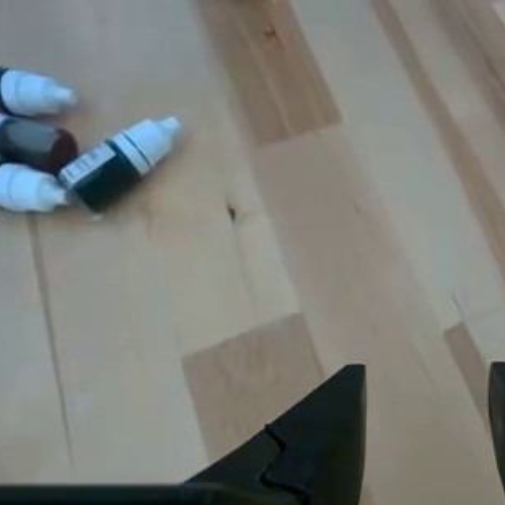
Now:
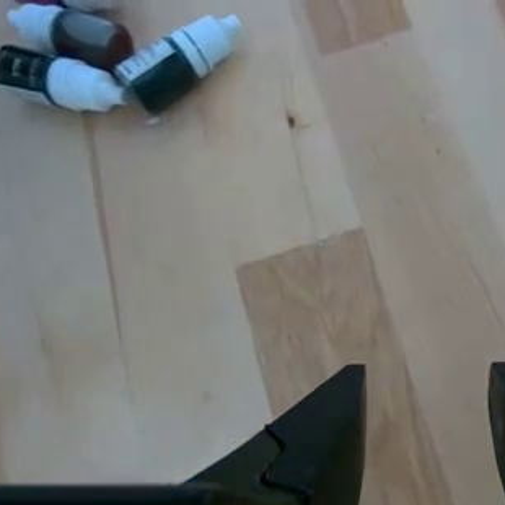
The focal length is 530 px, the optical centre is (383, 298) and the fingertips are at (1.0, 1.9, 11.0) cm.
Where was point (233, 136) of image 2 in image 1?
[177, 229]
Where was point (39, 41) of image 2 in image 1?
out of view
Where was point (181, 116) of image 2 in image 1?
[125, 212]
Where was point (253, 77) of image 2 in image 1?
[194, 172]
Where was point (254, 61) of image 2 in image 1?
[195, 157]
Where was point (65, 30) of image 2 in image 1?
[9, 137]
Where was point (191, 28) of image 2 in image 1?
[132, 131]
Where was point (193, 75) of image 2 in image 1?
[135, 174]
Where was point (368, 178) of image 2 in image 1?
[307, 264]
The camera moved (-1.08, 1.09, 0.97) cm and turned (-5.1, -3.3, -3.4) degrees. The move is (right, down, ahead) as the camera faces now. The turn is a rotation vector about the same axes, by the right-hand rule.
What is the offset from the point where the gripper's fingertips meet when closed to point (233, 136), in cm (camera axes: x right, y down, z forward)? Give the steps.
In image 1: (177, 229)
Lens distortion: small
Without the rotation = (177, 229) rotated by (5.1, 3.3, 3.4) degrees = (214, 171)
Shift in y = 171 - 136 = 35 px
Pixels from centre = 171 - 298 = -127 px
Depth = (focal length * move down - pixels from centre * move ahead) / shift = (530 * 1.09 - (-127) * 0.97) / 35 = (577.7 - (-123.19)) / 35 = 700.89 / 35 = 20.0 cm
Right of the camera = (x - centre x) * depth / focal length = (233 - 383) * 20.0 / 530 = -5.7 cm
Down from the camera = (y - centre y) * depth / focal length = (136 - 298) * 20.0 / 530 = -6.1 cm
From the fingertips = (right, down, depth) - fingertips = (-5.7, -6.1, 20.0) - (1.0, 1.9, 11.0) = (-6.7, -8.0, 9.0) cm
If I closed now, would that point be between the fingertips? no
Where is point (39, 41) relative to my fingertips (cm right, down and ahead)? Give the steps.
In image 1: out of view, so can't triangulate
Depth by eye ~ 19.9 cm
Right of the camera ~ -13.1 cm
Down from the camera ~ -9.8 cm
From the fingertips = (right, down, depth) - fingertips = (-13.1, -9.8, 19.9) - (1.0, 1.9, 11.0) = (-14.1, -11.7, 8.9) cm
If I closed now, would that point be between the fingertips? no
